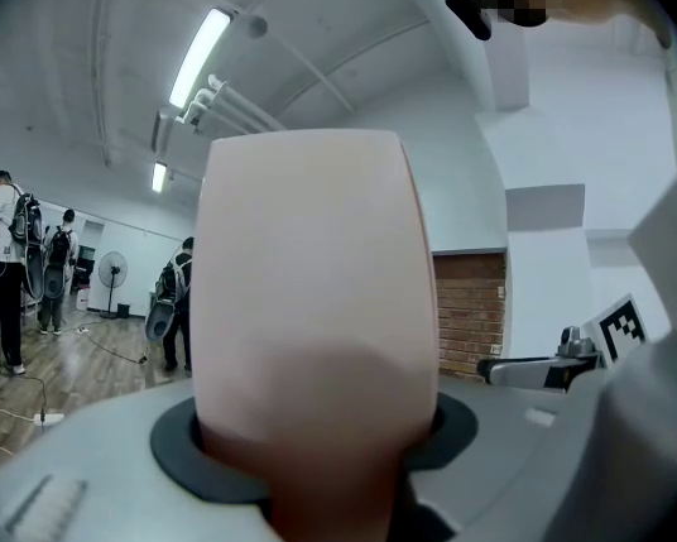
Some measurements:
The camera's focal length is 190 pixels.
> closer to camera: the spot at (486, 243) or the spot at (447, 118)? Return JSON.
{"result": "spot at (486, 243)"}
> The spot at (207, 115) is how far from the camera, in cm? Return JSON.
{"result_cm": 163.9}
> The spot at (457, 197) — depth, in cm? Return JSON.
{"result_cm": 101.4}
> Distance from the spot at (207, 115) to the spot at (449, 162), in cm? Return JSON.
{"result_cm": 266.5}
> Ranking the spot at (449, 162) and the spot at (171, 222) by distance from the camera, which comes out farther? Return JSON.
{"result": "spot at (171, 222)"}
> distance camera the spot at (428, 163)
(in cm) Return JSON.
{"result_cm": 115.8}
